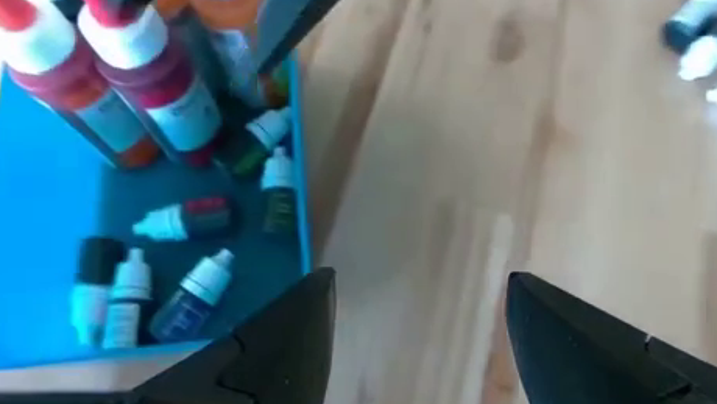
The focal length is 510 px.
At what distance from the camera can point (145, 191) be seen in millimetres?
271

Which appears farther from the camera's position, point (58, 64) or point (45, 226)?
point (45, 226)

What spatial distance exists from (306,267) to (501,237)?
0.327 ft

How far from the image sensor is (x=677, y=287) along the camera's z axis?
0.23 metres

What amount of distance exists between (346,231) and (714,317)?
18.1cm

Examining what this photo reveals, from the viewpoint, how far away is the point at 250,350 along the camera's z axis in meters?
0.07

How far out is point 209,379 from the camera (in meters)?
0.06

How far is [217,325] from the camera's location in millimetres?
240

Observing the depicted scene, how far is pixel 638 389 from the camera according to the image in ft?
0.20

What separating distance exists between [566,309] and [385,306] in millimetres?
161

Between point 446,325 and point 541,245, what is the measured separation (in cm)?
6.3

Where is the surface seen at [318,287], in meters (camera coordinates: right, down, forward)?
(-0.007, 0.016, 0.093)

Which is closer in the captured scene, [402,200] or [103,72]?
[103,72]

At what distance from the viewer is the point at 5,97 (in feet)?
0.71

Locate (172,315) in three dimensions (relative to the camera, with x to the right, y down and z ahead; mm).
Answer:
(-82, 50, 227)

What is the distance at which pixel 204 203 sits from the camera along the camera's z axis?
24.9cm

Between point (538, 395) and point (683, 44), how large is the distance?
0.27m

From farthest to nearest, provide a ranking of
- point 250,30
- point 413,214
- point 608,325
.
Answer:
point 413,214, point 250,30, point 608,325

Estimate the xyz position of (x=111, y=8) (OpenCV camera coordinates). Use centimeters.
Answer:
(-8.8, -6.9, 18.4)

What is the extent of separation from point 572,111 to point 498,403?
161mm

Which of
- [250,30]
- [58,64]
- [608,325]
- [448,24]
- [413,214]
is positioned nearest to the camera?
[608,325]

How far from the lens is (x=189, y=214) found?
0.25 metres

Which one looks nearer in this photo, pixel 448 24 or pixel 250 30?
pixel 250 30
